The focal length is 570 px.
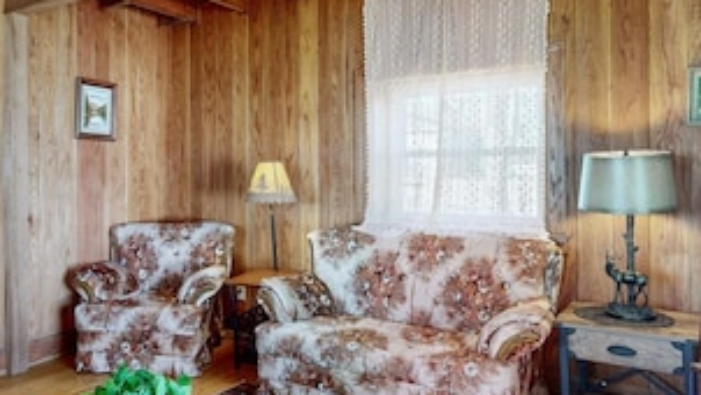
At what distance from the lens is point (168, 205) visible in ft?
14.7

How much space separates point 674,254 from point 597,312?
532mm

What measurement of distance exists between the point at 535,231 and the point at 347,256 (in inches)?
39.3

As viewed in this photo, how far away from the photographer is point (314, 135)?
12.9ft

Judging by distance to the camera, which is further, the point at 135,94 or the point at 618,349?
the point at 135,94

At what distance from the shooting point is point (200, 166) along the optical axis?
437 centimetres

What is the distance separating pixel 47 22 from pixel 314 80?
1835 mm

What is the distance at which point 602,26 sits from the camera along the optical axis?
322cm

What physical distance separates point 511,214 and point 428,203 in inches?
17.9

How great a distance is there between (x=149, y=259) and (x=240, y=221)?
728 mm

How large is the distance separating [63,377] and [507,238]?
105 inches

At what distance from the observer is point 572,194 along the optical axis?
10.8 ft

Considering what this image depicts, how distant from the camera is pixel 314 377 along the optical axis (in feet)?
9.42

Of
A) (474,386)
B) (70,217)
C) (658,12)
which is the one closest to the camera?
(474,386)

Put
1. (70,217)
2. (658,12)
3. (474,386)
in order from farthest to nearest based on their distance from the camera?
(70,217), (658,12), (474,386)

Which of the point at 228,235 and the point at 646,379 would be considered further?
the point at 228,235

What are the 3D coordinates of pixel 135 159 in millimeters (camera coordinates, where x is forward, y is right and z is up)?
(4188, -1680, 297)

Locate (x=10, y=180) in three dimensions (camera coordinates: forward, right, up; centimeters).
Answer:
(325, -214, 11)

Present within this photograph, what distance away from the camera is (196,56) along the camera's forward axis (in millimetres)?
4339

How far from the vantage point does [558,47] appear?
3289 mm

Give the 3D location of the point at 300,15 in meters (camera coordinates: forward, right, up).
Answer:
(3.95, -0.38, 1.27)

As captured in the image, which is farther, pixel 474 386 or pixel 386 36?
pixel 386 36

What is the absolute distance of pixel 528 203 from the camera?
130 inches
